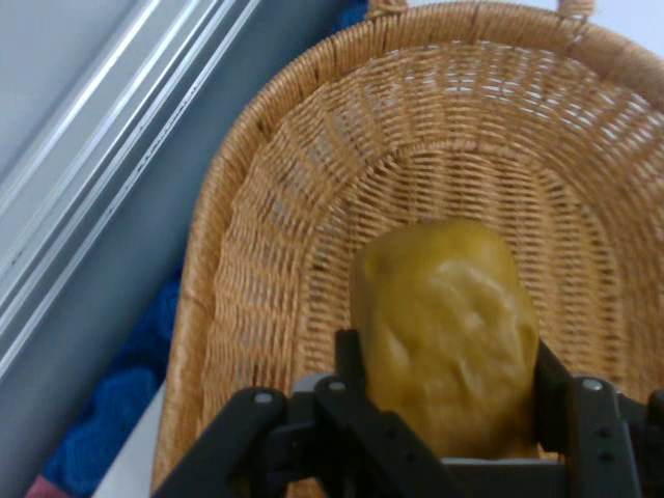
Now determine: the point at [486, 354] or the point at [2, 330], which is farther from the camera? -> The point at [2, 330] lies farther out.
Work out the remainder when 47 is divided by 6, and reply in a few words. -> The remainder is 5
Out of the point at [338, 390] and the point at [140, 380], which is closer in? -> It looks like the point at [338, 390] is nearer.
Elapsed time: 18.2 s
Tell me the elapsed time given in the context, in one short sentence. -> The elapsed time is 18.2 s.
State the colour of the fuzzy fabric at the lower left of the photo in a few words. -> Bright blue
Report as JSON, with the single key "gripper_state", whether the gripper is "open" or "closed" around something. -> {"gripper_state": "closed"}
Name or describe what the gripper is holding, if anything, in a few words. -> A lumpy yellow-brown object
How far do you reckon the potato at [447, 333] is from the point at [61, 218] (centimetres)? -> I'd say 33 cm.
